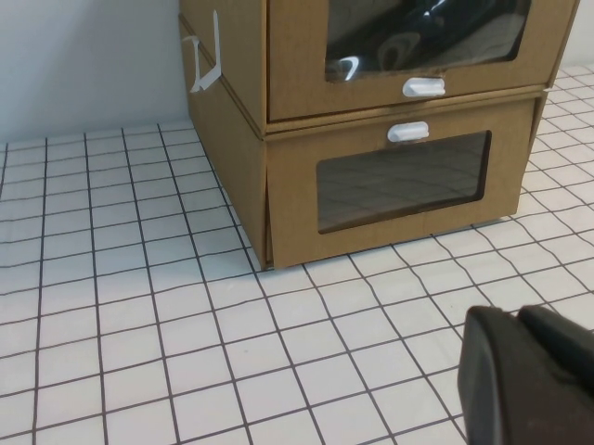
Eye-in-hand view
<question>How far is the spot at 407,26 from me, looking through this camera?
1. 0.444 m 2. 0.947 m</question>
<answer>1. 0.444 m</answer>
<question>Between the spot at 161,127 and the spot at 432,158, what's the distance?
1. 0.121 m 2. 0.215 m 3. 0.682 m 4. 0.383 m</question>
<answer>4. 0.383 m</answer>
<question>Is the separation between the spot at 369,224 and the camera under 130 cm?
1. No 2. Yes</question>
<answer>2. Yes</answer>
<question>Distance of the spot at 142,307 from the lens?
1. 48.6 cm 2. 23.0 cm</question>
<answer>1. 48.6 cm</answer>
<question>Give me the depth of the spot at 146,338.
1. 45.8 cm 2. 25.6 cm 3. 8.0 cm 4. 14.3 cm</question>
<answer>1. 45.8 cm</answer>
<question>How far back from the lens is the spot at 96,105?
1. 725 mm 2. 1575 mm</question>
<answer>1. 725 mm</answer>
